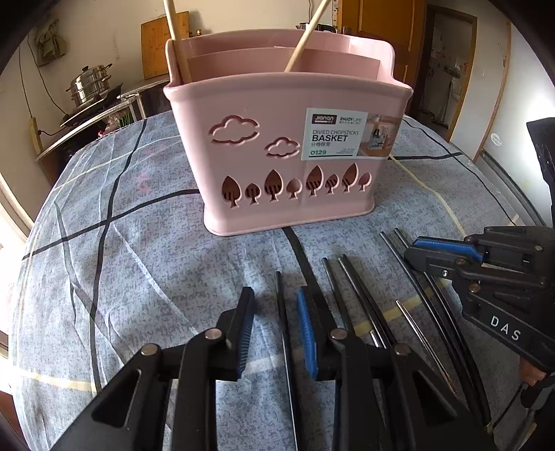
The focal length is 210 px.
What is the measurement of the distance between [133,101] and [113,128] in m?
0.208

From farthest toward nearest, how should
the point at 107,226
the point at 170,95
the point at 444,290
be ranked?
the point at 107,226 → the point at 444,290 → the point at 170,95

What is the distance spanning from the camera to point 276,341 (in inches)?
4.29

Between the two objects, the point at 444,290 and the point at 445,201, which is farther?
the point at 445,201

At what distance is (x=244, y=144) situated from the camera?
0.107m

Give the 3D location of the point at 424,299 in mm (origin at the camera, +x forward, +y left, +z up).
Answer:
(118, -105, -43)

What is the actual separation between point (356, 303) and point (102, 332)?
0.174 meters

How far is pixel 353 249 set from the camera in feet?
0.477

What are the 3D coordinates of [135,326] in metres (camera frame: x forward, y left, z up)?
(0.108, 0.090, -0.057)

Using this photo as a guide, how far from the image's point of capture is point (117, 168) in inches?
8.84

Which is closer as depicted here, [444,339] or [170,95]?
[170,95]

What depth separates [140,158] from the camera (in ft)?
0.761

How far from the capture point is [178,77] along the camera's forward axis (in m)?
0.090

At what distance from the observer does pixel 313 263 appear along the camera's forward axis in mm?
139

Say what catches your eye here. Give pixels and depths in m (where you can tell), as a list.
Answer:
- cloth-covered table (104, 278): 0.128 m
- steel pot (91, 85)

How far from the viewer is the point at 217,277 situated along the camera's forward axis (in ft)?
0.433

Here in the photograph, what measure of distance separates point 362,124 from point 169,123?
12.99 inches

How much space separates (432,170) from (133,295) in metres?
0.343
